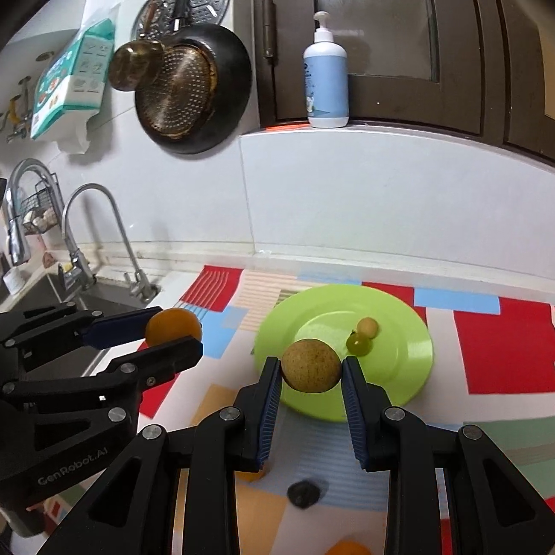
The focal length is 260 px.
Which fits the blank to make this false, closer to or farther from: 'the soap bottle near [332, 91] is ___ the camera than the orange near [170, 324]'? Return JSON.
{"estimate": "closer to"}
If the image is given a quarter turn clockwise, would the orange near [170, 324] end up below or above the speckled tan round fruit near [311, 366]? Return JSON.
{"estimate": "above"}
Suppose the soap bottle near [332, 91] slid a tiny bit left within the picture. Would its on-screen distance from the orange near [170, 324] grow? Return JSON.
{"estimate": "no"}
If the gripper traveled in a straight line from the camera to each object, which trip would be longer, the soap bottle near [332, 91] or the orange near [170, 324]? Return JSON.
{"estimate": "the soap bottle"}
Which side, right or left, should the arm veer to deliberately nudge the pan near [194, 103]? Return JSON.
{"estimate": "left"}
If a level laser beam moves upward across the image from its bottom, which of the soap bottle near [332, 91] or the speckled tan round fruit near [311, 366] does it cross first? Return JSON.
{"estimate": "the speckled tan round fruit"}
